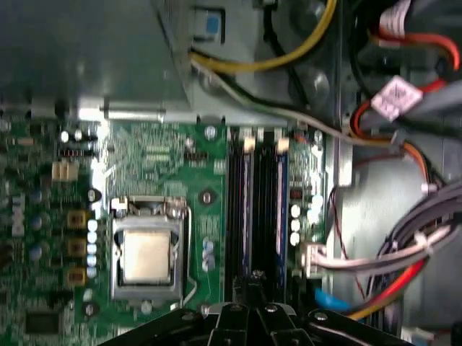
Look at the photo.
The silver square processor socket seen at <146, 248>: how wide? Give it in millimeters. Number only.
30

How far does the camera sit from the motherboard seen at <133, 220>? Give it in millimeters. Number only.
183

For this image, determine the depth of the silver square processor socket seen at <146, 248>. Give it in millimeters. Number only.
183

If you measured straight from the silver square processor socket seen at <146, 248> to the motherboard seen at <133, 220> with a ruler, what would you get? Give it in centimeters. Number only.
2.0

